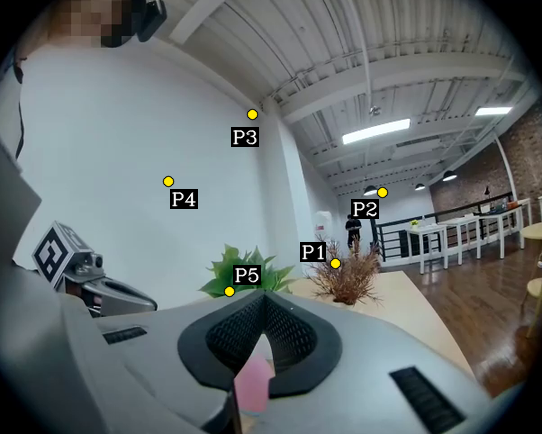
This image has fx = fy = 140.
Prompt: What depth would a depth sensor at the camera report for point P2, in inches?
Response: 138.0 inches

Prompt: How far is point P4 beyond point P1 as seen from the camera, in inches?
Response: 11.2 inches

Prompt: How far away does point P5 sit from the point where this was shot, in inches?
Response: 9.0 inches

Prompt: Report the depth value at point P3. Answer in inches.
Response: 54.2 inches

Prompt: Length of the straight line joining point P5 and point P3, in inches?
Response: 69.8 inches

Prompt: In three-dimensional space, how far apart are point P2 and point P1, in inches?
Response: 183.5 inches

